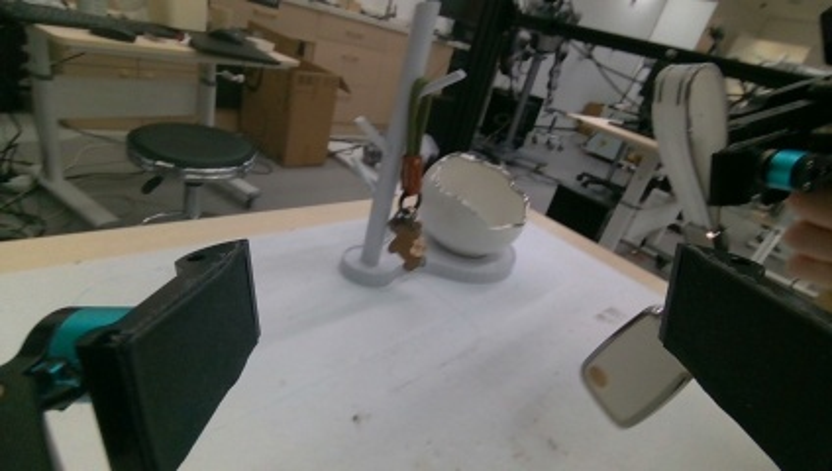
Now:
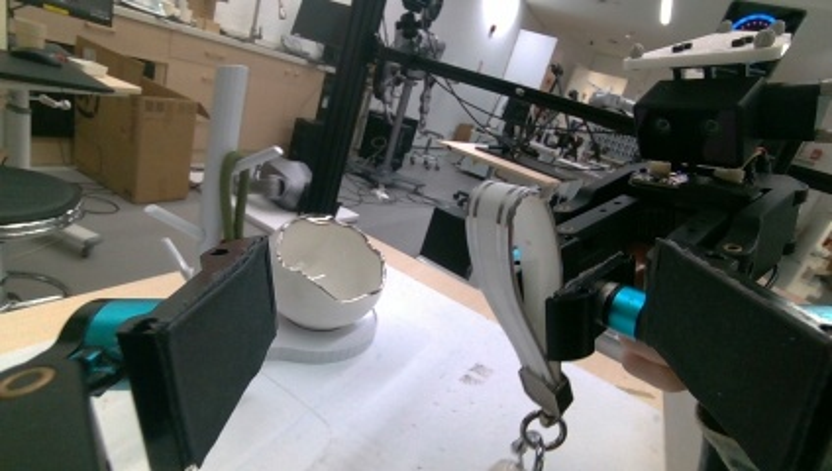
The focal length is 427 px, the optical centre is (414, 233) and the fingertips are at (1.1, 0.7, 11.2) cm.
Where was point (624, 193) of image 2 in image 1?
[803, 98]
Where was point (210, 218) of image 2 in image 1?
[397, 136]
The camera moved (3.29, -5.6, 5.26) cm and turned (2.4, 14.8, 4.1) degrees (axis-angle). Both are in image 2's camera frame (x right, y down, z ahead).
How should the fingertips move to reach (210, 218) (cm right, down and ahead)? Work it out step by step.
Match in image 1: (397, 136)
Lens distortion: small
Corrected for the turn = (397, 136) rotated by (-2.4, -14.8, -4.1) degrees = (277, 156)
Parallax in x = 277 - 210 = 67 px
Pixels from centre = 277 - 414 = -137 px
Depth = (focal length * move right - pixels from centre * move ahead) / parallax = (427 * 3.29 - (-137) * 5.26) / 67 = (1404.83 - (-720.62)) / 67 = 2125.45 / 67 = 31.7 cm
Right of the camera = (x - centre x) * depth / focal length = (210 - 414) * 31.7 / 427 = -15.1 cm
Down from the camera = (y - centre y) * depth / focal length = (218 - 233) * 31.7 / 427 = -1.1 cm
Offset = (right, down, depth) - fingertips = (-15.1, -1.1, 31.7) - (1.1, 0.7, 11.2) = (-16.2, -1.8, 20.5) cm
Is that point where the fingertips would close? no
